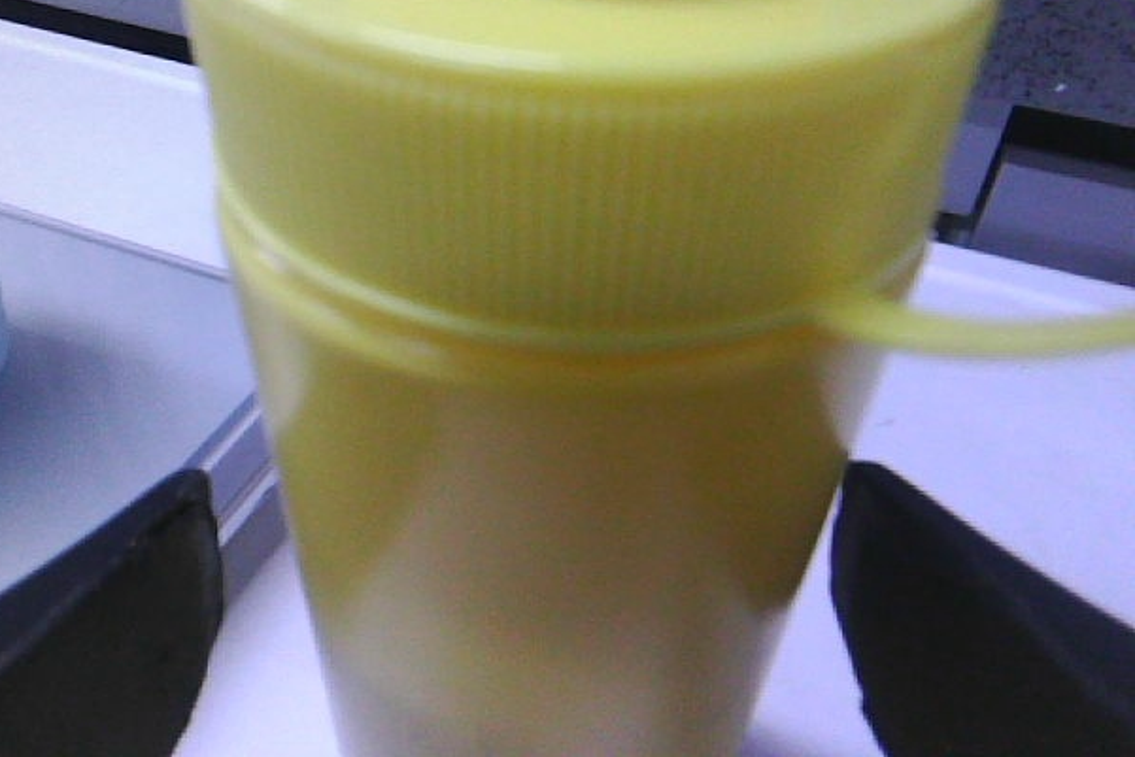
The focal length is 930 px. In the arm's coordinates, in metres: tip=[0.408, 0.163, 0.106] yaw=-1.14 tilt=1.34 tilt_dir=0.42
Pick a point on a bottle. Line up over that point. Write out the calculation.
Bottle: pixel (582, 129)
Where the gripper would land: (548, 537)
Offset right in the image ≈ 0.001 m
Offset up in the image ≈ -0.016 m (measured parallel to the ground, though from here the point appears above the landing spot)
Image right, in the arm's axes = (cos(yaw), sin(yaw)) = (cos(-1.14), sin(-1.14)) = (0.418, -0.909)
Image up, in the arm's axes = (-sin(yaw), cos(yaw)) = (0.909, 0.418)
Move = offset right × image right + offset up × image up = 0.001 × (0.418, -0.909) + (-0.016) × (0.909, 0.418) = (-0.014, -0.008) m
New position = tip + move = (0.408, 0.163) + (-0.014, -0.008) = (0.394, 0.155) m
Length of the move = √((-0.014)² + (-0.008)²) = 0.016 m
Lined up already (within 0.02 m)? 0.016 < 0.02, so yes
